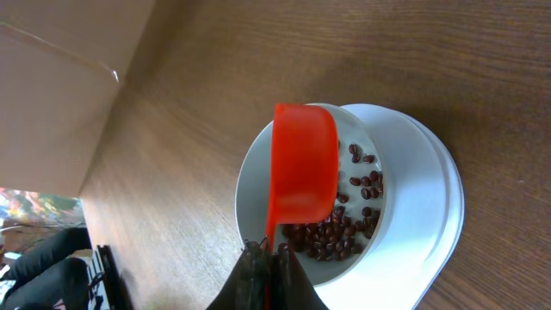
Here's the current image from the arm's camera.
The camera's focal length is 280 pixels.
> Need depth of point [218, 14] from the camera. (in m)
In camera coordinates, point [218, 14] has a depth of 0.51 meters.
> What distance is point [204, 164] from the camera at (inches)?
Looking through the camera, point [204, 164] is about 17 inches away.
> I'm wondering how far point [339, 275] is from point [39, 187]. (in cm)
The distance of point [39, 187] from point [339, 275] is about 97 centimeters.
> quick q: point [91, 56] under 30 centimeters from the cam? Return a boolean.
false
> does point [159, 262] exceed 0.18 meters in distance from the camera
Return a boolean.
true
